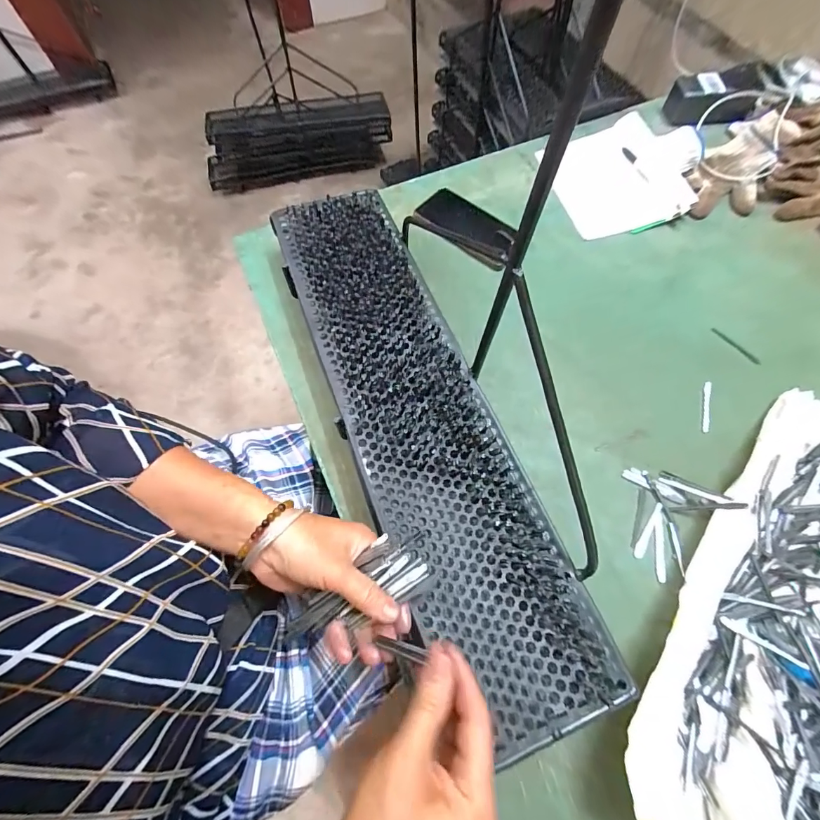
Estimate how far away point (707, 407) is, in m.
0.47
